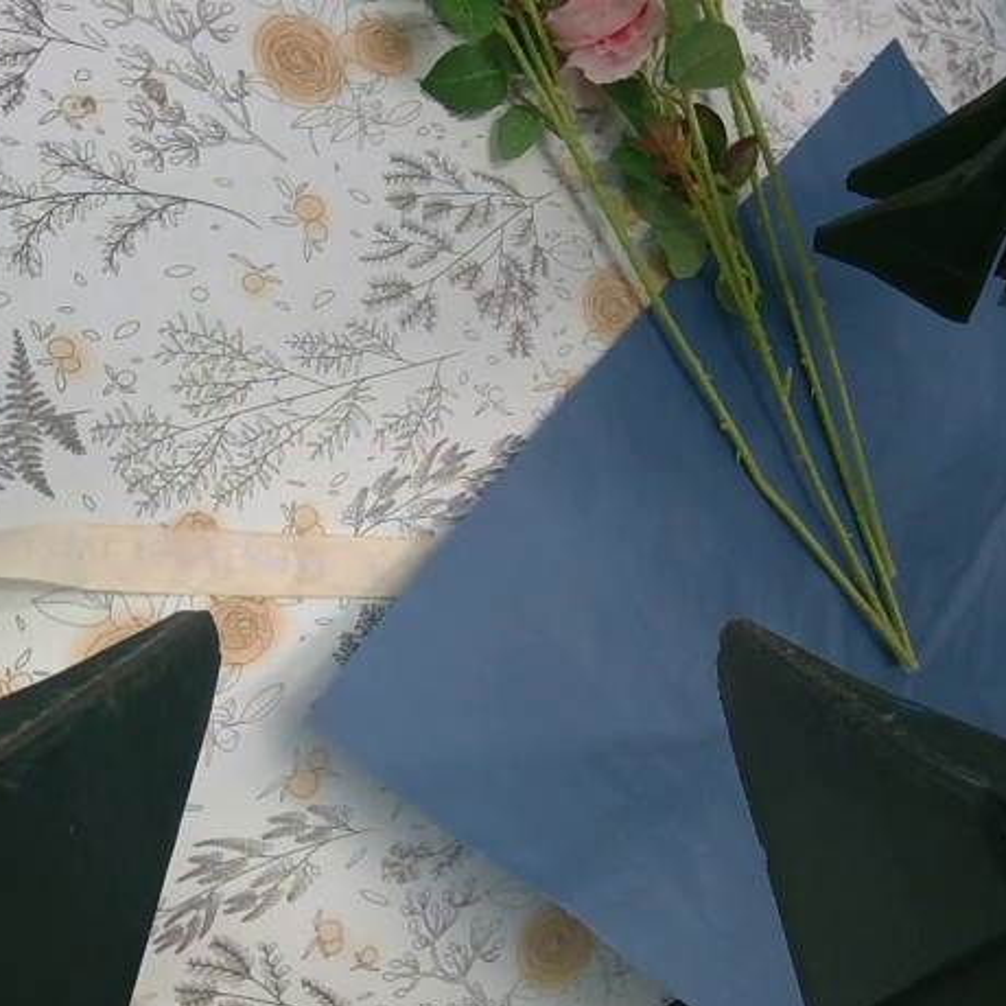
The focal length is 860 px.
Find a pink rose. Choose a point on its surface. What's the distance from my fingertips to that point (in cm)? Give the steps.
Where the fingertips would meet: pixel (464, 636), depth ≈ 14.9 cm
Pink rose: pixel (604, 38), depth ≈ 38.9 cm
Ahead = object depth − fingertip depth = 38.9 − 14.9 = 24.0 cm
Right of the fingertips ≈ 6.2 cm
Down from the fingertips ≈ -24.4 cm
Total distance = √(ahead² + right² + down²) = √(24.0² + 6.2² + (-24.4)²) = 34.8 cm
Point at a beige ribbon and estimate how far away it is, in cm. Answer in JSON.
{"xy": [112, 558], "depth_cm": 31.5}
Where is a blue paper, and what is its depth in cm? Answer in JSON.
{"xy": [530, 694], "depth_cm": 38.2}
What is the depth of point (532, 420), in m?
0.40
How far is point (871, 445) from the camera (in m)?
0.50
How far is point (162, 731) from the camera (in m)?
0.12
